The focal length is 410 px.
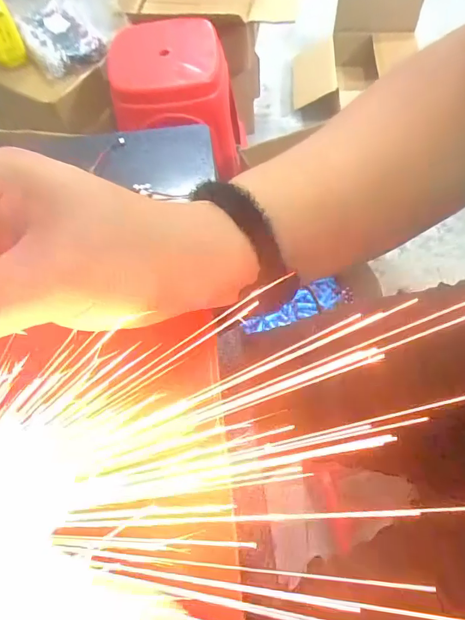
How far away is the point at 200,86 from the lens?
0.93 meters

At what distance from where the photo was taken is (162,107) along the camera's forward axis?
962mm

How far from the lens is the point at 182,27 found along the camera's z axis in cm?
98.7

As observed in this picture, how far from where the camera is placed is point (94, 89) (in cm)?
109.4

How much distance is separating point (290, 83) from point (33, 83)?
831 mm

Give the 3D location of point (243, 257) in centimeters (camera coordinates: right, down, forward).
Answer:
(0.5, -2.3, 18.4)

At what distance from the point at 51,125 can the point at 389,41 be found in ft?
4.08

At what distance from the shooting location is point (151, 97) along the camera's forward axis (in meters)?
0.94

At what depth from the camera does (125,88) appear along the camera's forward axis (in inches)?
37.13

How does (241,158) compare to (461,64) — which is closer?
(461,64)

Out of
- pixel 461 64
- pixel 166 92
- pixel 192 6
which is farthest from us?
pixel 192 6

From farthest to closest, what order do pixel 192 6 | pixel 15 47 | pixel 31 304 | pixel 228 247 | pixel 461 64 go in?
1. pixel 192 6
2. pixel 15 47
3. pixel 461 64
4. pixel 228 247
5. pixel 31 304

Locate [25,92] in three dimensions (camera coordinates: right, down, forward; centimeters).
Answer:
(-51.0, -53.8, 104.9)

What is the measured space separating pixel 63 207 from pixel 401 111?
19.4 cm

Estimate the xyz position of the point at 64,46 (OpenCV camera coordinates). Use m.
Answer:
(-0.414, -0.652, 1.049)

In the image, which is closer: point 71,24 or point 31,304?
point 31,304

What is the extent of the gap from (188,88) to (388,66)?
1041mm

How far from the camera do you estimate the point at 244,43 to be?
45.99 inches

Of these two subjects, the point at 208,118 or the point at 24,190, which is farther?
the point at 208,118

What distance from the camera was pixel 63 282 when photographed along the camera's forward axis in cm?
14.2

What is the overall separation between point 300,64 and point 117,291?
1551mm

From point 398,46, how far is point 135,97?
3.775ft

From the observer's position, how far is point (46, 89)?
1051 millimetres
